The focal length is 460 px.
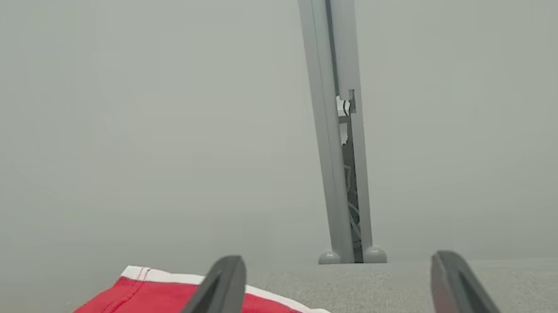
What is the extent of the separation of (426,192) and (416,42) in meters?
0.222

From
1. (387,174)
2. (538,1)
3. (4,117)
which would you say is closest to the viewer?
(538,1)

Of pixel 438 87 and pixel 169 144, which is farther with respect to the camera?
pixel 169 144

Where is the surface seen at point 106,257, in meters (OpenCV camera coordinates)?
(-0.316, 0.186, 0.872)

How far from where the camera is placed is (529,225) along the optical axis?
681 mm

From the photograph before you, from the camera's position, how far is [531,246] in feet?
2.260

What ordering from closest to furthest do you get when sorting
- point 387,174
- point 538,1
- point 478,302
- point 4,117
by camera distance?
point 478,302
point 538,1
point 387,174
point 4,117

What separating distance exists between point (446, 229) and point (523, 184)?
0.135 metres

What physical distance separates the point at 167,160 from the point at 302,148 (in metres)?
0.224

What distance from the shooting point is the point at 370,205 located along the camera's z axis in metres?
0.740

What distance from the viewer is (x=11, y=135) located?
84.0cm

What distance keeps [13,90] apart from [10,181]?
0.165 metres

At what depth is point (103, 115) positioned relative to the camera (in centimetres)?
79.0

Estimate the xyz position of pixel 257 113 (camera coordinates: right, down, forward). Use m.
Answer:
(-0.033, -0.065, 0.734)

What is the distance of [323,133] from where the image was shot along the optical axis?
72.1 centimetres

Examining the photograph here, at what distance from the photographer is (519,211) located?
679 millimetres

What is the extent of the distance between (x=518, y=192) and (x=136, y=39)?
24.27 inches

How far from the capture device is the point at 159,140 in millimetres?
781

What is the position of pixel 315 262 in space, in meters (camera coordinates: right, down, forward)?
(0.061, 0.182, 0.783)

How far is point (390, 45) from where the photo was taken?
66.6 cm

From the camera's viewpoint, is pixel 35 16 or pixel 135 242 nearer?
pixel 35 16

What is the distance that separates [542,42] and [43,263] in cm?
92.2

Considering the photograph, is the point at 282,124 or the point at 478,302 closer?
the point at 478,302
